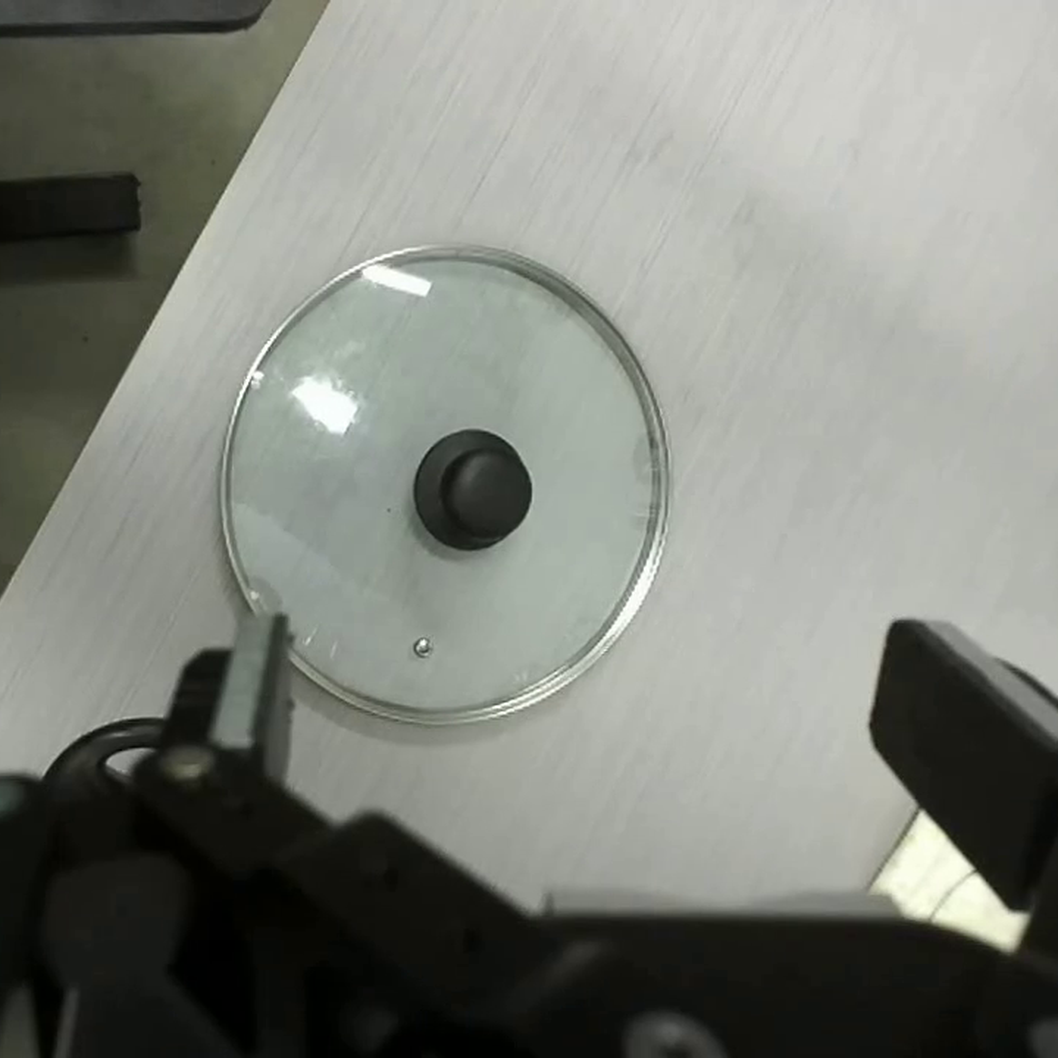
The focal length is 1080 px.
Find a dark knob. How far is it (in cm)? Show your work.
Pixel: (469, 479)
Opposite edges: (419, 515), (524, 463)
Apparent span = sqrt((524 - 419)^2 + (515 - 463)^2) = 117 px
Actual span ≈ 6.1 cm
Depth = focal length * actual span / apparent span = 1080 * 6.1 / 117 = 56.3 cm
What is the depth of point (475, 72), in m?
0.56
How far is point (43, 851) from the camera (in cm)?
10.1
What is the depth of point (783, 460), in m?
0.62
